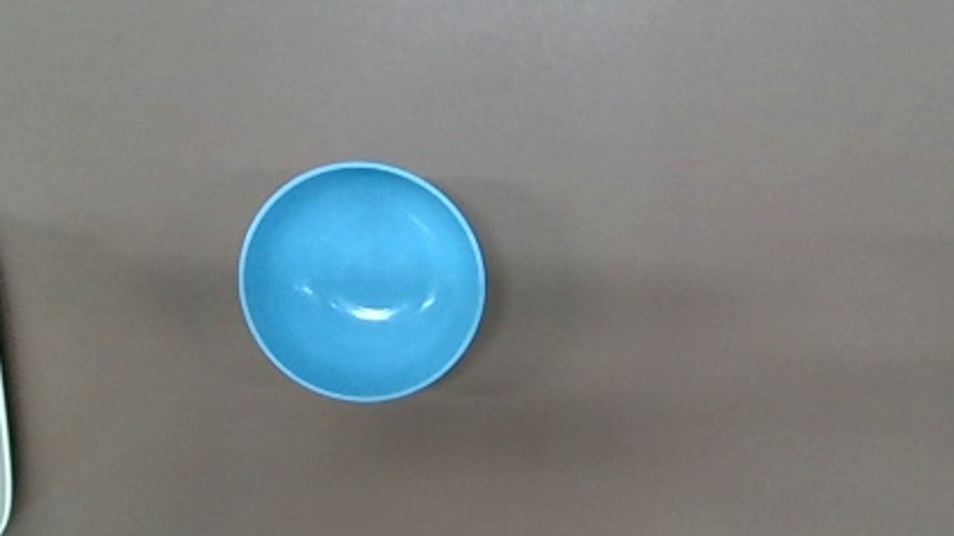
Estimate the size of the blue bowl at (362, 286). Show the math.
Actual size ≈ 13.8 cm
Opposite edges: (240, 281), (483, 281)
Size in the image = 483 - 240 = 243 px
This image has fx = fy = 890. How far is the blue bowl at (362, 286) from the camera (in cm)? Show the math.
Depth = focal length * actual size / size in the image = 890 * 13.8 / 243 = 50.5 cm
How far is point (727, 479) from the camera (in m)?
0.57
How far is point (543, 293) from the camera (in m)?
0.55
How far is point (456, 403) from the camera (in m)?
0.56
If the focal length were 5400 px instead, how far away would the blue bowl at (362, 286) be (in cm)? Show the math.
Depth = focal length * actual size / size in the image = 5400 * 13.8 / 243 = 306.7 cm
